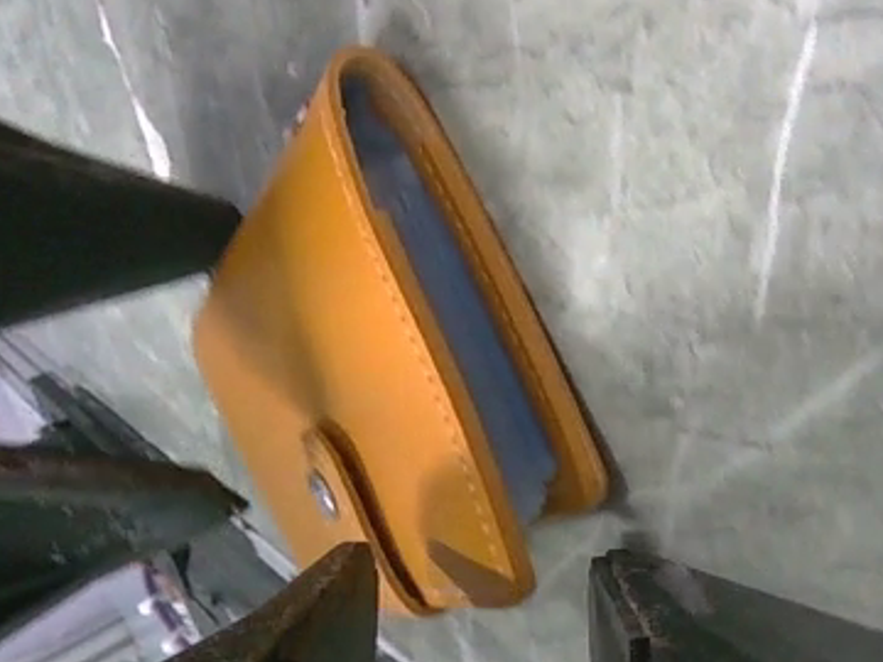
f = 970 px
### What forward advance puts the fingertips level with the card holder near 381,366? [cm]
Around 1.9 cm to go.

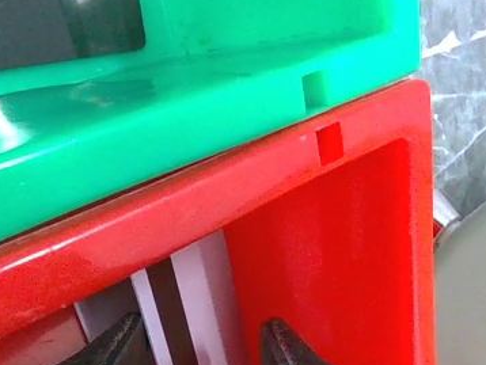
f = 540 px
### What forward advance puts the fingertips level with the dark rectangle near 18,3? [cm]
Around 4.9 cm to go.

